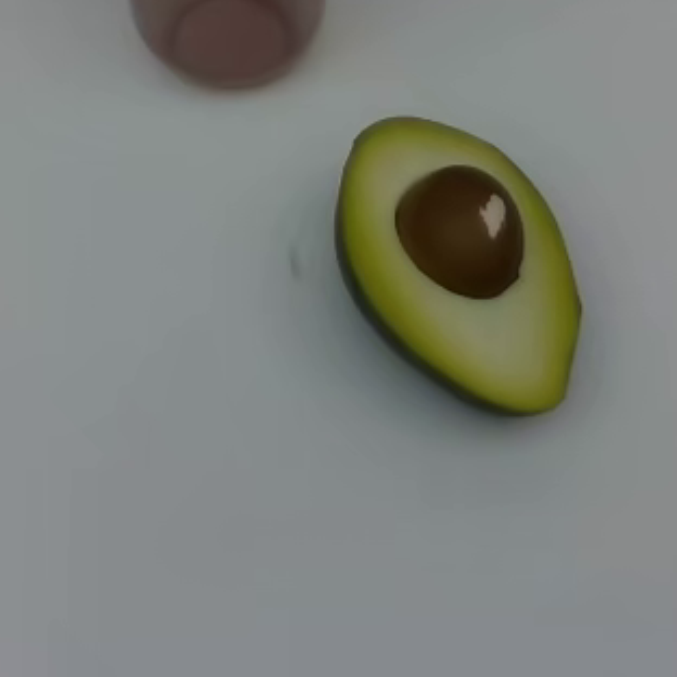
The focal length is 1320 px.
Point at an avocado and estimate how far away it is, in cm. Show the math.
Position in the image: (452, 244)
Edges: (352, 153), (570, 371)
Span in pixels = √((570 − 352)² + (371 − 153)²) = 308 px
Physical span ≈ 8.6 cm
Depth = focal length × physical span / span in pixels = 1320 × 8.6 / 308 = 36.9 cm
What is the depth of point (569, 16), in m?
0.469
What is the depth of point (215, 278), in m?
0.405
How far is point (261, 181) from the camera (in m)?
0.426
